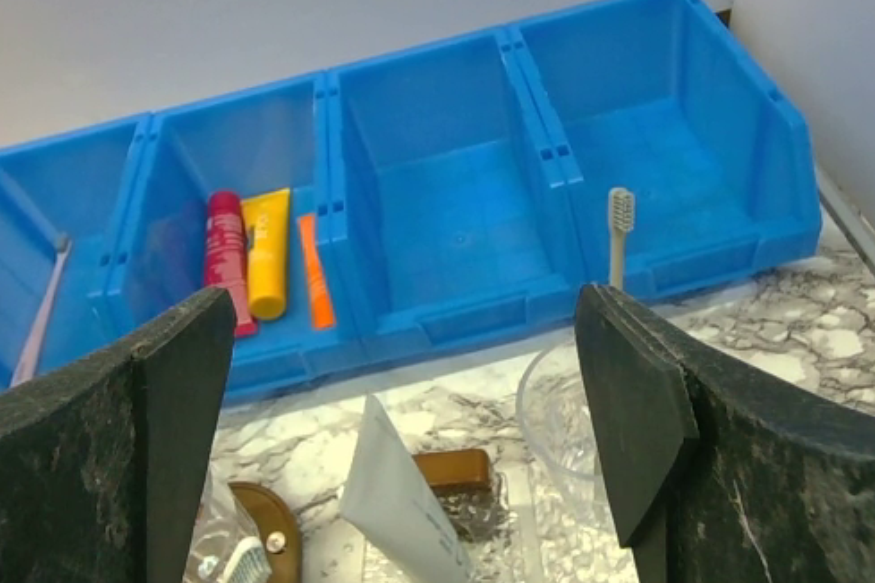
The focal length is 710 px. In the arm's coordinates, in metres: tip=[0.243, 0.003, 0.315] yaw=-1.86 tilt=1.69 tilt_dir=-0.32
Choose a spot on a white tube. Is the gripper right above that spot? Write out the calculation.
White tube: pixel (387, 503)
Where the gripper would land: below the picture
Offset right in the picture ≈ -0.052 m
Offset up in the picture ≈ 0.032 m
Picture right, in the arm's axes = (cos(yaw), sin(yaw)) = (cos(-1.86), sin(-1.86)) = (-0.285, -0.958)
Picture up, in the arm's axes = (-sin(yaw), cos(yaw)) = (0.958, -0.285)
Move = offset right × picture right + offset up × picture up = -0.052 × (-0.285, -0.958) + 0.032 × (0.958, -0.285) = (0.045, 0.041) m
Goal = tip + move = (0.243, 0.003) + (0.045, 0.041) = (0.288, 0.044) m
Length of the move = √(0.045² + 0.041²) = 0.061 m
Lined up (within 0.02 m)? 0.061 ≥ 0.02, so no
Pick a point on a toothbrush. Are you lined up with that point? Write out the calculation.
Toothbrush: pixel (621, 201)
Where the gripper would land: below the picture
Offset right in the picture ≈ 0.071 m
Offset up in the picture ≈ 0.161 m
Picture right, in the arm's axes = (cos(yaw), sin(yaw)) = (cos(-1.86), sin(-1.86)) = (-0.285, -0.958)
Picture up, in the arm's axes = (-sin(yaw), cos(yaw)) = (0.958, -0.285)
Move = offset right × picture right + offset up × picture up = 0.071 × (-0.285, -0.958) + 0.161 × (0.958, -0.285) = (0.134, -0.114) m
Goal = tip + move = (0.243, 0.003) + (0.134, -0.114) = (0.377, -0.111) m
Length of the move = √(0.134² + (-0.114)²) = 0.176 m
Lined up (within 0.02 m)? 0.176 ≥ 0.02, so no
